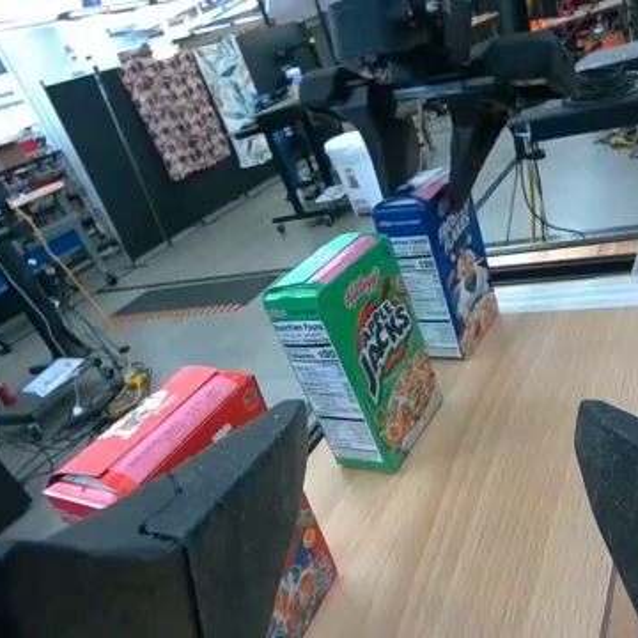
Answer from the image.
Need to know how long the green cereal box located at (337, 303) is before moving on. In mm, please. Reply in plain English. around 128 mm
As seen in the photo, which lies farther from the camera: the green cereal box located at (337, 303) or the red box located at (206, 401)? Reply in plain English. Farther: the green cereal box
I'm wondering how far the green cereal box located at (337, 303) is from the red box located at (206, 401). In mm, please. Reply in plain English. They're about 98 mm apart.
